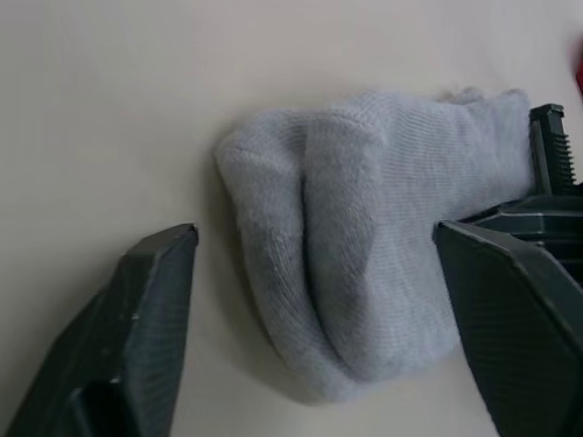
From the camera, how far is the spot at pixel column 392, row 340?

10.9 cm

How far is the spot at pixel column 493, row 282 located from the spot at pixel column 90, row 175?

7.9 cm

Please compute the straight-line distance between the spot at pixel column 392, row 340 and the spot at pixel column 374, row 120.

5.2 cm

